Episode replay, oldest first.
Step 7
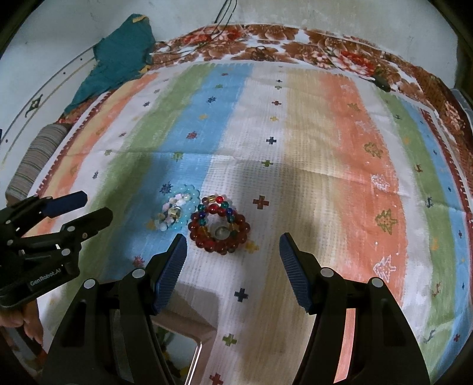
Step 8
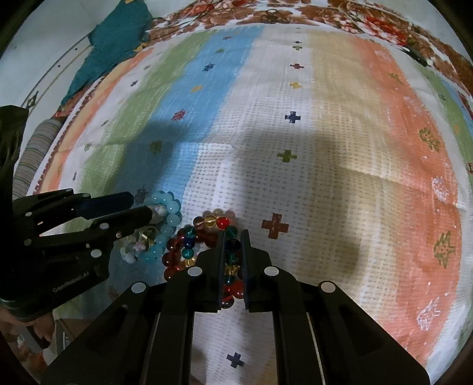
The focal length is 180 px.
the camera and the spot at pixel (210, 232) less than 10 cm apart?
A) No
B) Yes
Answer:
A)
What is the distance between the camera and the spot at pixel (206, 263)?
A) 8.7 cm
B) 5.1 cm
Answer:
A)
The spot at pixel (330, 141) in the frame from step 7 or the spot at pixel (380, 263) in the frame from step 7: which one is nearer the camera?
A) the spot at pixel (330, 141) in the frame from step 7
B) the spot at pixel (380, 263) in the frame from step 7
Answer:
B)
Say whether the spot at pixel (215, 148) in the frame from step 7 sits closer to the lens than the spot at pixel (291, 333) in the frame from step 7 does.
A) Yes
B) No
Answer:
B)
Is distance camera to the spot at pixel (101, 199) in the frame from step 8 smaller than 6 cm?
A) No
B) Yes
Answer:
A)
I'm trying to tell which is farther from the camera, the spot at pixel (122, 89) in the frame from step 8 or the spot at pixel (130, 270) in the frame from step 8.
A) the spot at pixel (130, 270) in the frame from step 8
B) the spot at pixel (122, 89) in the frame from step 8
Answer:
B)
